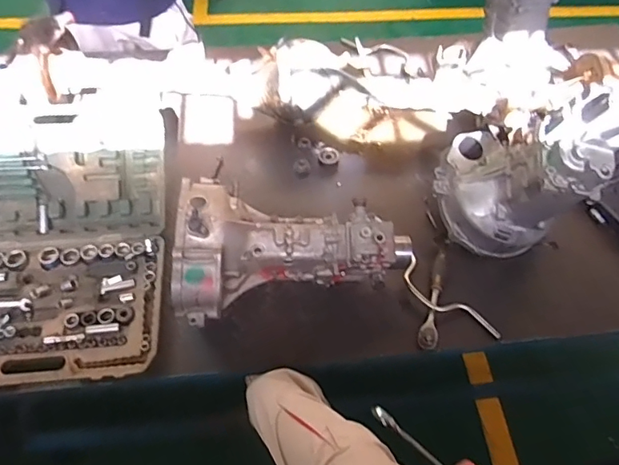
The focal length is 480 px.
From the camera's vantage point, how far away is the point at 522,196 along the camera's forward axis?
958 mm

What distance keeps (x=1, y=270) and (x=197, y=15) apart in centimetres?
199.4

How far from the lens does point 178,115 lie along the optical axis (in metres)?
1.364

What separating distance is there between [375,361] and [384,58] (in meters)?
0.925

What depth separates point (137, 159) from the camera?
1.142 metres

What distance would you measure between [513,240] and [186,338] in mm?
730

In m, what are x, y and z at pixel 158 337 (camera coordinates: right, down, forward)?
(-0.310, 0.215, 0.987)

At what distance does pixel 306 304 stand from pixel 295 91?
52.1 centimetres

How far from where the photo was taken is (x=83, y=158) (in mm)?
1130

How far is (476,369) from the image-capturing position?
159.9 centimetres

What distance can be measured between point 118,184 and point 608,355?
4.889 feet

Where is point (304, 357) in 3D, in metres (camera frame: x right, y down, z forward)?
(-0.011, 0.273, 1.056)

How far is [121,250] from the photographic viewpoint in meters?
1.073

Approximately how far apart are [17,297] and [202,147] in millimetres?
576

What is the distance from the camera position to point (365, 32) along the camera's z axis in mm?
2546

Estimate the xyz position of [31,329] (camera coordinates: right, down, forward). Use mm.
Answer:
(-558, 195, 966)

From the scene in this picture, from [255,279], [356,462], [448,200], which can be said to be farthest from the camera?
[448,200]

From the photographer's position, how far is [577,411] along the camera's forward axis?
153.7 centimetres

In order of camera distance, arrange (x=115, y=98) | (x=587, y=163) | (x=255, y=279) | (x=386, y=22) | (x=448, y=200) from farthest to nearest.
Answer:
(x=386, y=22) > (x=115, y=98) > (x=448, y=200) > (x=255, y=279) > (x=587, y=163)

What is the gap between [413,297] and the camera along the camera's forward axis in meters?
1.059

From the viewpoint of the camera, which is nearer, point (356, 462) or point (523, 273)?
point (356, 462)

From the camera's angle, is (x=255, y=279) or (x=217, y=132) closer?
(x=255, y=279)

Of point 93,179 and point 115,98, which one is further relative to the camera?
point 115,98
